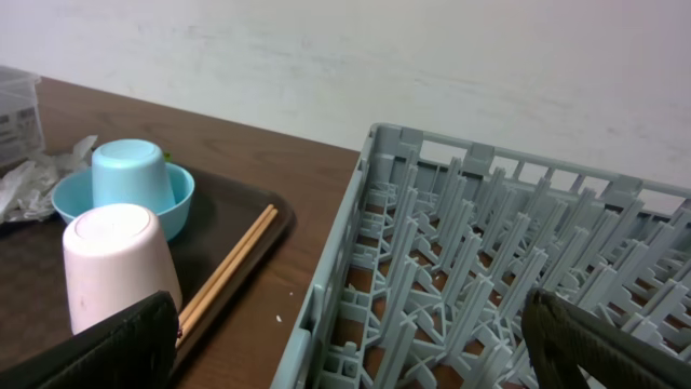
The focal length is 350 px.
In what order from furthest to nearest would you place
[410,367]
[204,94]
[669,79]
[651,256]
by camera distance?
[204,94]
[669,79]
[651,256]
[410,367]

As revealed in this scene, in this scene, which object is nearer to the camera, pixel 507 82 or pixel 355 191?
pixel 355 191

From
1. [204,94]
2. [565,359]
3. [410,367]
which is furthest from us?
[204,94]

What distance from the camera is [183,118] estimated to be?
62.4cm

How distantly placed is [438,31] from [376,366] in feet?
1.50

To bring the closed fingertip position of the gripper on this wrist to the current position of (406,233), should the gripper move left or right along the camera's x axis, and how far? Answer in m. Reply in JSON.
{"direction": "right", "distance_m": 0.054}

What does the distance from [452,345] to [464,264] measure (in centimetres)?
6.6

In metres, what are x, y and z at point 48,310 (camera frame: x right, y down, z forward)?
(-0.222, 0.089, 0.262)

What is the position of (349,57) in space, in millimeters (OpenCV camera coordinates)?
(11, -214, 554)

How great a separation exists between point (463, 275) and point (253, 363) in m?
0.18

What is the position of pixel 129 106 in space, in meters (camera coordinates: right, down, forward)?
(-0.390, -0.158, 0.635)

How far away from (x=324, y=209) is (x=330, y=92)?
9.24 inches

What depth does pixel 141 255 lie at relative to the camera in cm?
22.2

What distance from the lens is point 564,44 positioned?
48.5 cm

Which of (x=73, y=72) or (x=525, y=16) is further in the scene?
(x=73, y=72)

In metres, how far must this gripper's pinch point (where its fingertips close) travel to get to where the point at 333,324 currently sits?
0.19

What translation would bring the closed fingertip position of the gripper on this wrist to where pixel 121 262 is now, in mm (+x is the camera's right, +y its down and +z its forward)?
(-136, 8, 120)

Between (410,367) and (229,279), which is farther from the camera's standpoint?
(229,279)

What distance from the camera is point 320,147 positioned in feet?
1.99

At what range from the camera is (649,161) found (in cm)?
52.8

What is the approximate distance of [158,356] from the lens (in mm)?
86

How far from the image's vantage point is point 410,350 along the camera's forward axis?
269 millimetres

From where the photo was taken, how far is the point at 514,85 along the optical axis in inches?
20.53

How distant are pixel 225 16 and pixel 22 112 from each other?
0.31m

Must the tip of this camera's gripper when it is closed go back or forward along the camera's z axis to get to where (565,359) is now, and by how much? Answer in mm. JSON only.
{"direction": "back", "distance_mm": 21}

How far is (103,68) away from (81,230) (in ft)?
1.91

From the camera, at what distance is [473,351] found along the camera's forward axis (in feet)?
0.94
